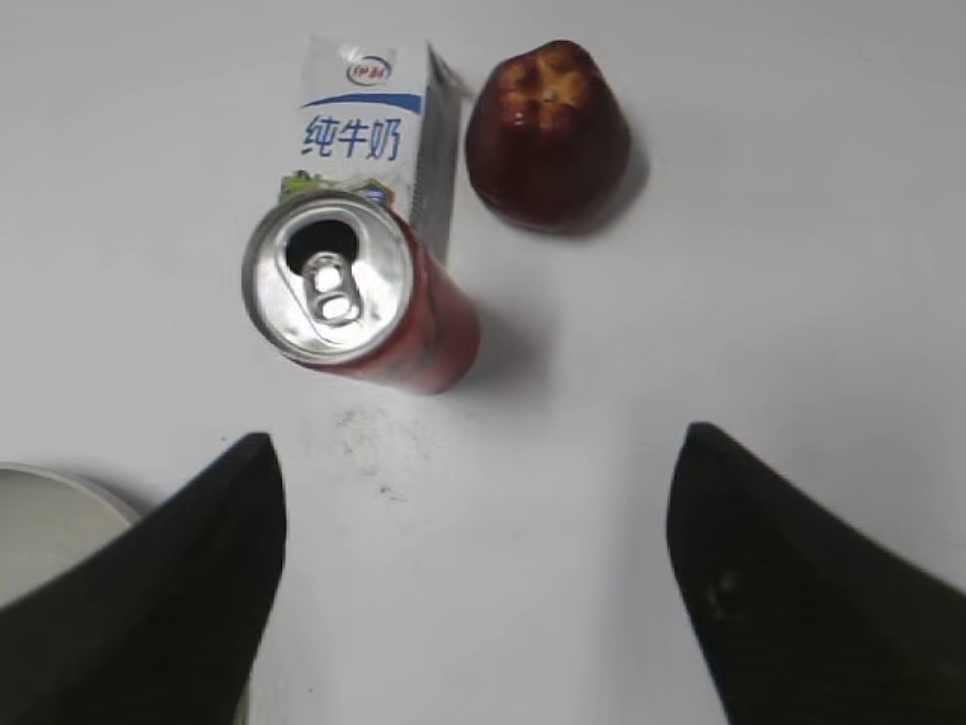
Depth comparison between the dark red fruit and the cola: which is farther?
The dark red fruit.

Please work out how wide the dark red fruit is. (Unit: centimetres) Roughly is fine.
7 centimeters.

